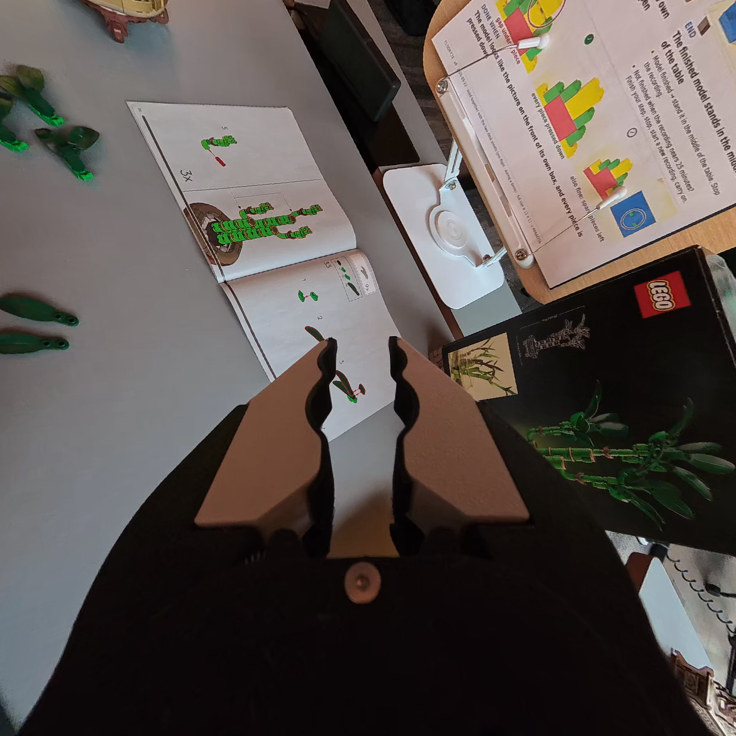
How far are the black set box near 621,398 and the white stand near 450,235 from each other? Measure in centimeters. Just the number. 33.6
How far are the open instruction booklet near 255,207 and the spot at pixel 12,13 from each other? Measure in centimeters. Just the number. 24.2
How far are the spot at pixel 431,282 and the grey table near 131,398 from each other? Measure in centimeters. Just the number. 38.2
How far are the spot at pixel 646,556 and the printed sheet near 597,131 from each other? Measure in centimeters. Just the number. 66.5
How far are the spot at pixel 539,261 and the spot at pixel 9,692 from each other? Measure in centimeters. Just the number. 52.7
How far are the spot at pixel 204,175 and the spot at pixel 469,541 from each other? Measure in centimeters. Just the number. 39.9
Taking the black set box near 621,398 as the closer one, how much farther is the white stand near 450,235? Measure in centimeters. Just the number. 24.0
